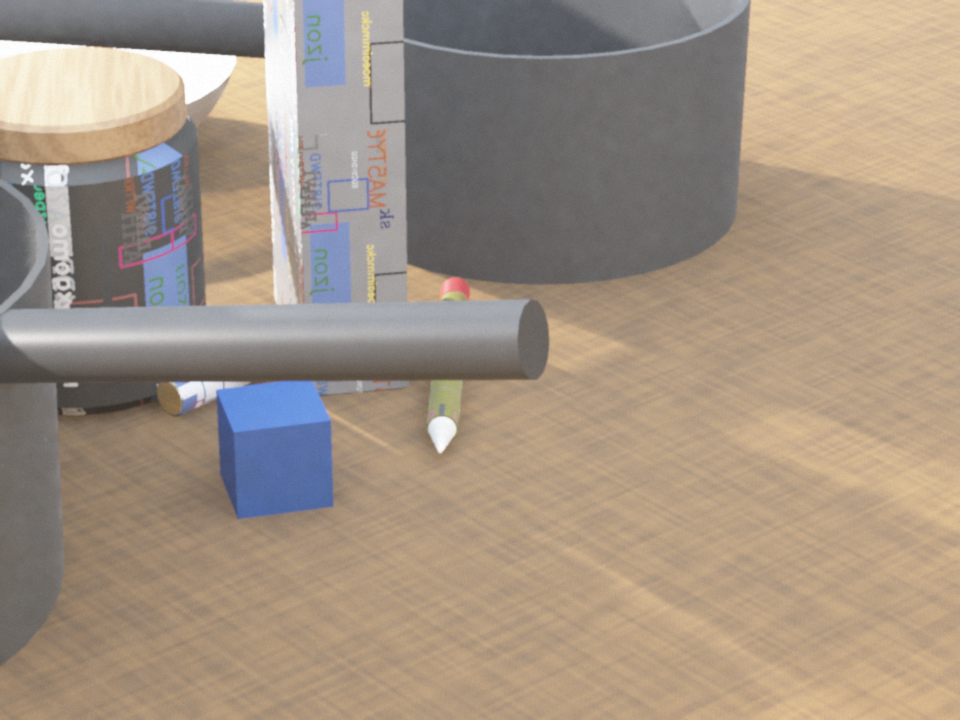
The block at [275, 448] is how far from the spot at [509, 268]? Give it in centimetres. 20.3 centimetres.
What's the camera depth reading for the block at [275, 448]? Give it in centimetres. 95.5 centimetres.
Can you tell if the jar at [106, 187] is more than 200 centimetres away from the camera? Nope.
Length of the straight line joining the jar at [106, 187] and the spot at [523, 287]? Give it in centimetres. 20.4 centimetres.
